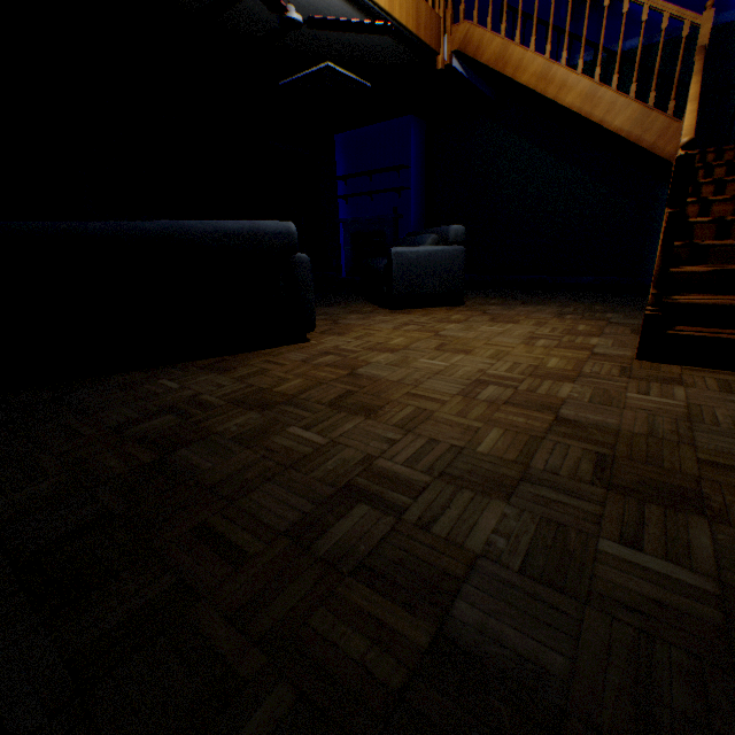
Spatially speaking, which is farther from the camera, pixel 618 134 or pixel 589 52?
pixel 589 52

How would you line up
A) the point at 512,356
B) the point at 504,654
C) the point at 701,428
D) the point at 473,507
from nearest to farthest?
the point at 504,654 → the point at 473,507 → the point at 701,428 → the point at 512,356

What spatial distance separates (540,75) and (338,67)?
2.72m

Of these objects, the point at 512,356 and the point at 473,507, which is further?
the point at 512,356

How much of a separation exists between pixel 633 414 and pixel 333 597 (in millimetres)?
1622

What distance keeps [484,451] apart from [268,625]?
0.98 metres

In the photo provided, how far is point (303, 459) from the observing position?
4.80 ft

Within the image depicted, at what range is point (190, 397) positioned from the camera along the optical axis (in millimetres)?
2125

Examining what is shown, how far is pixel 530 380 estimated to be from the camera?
7.20 feet

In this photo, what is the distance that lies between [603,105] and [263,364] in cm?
494

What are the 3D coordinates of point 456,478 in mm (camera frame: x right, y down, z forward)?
(318, 396, 1312)

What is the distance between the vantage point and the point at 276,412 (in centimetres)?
189

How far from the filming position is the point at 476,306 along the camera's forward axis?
4.80 metres

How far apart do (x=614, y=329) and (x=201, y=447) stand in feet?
11.5

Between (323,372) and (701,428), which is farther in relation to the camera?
(323,372)

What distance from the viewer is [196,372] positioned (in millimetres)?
2566

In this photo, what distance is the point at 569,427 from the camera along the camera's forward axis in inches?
64.3

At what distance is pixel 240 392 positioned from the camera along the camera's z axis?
2.18 meters

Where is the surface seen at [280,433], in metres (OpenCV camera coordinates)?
(-0.40, 0.30, 1.68)

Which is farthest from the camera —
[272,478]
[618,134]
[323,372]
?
[618,134]

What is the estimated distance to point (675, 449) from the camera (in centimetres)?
144

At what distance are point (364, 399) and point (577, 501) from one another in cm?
112

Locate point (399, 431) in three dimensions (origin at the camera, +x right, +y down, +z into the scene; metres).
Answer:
(0.14, 0.29, 1.66)
